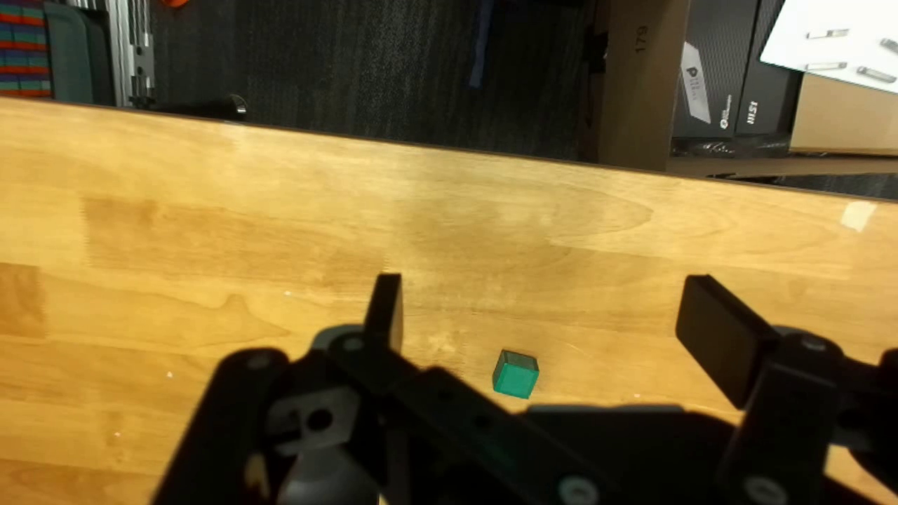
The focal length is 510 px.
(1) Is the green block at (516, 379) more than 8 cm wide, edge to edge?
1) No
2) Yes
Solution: 1) No
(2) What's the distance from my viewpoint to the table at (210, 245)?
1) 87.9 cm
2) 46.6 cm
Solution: 2) 46.6 cm
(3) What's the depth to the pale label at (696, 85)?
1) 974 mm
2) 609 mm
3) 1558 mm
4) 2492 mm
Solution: 1) 974 mm
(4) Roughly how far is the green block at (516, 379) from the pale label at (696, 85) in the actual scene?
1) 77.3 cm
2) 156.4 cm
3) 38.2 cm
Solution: 1) 77.3 cm
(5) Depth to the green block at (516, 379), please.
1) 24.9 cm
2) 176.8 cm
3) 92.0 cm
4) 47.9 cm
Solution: 4) 47.9 cm
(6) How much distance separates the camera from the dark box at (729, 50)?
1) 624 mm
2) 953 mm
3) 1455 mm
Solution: 2) 953 mm
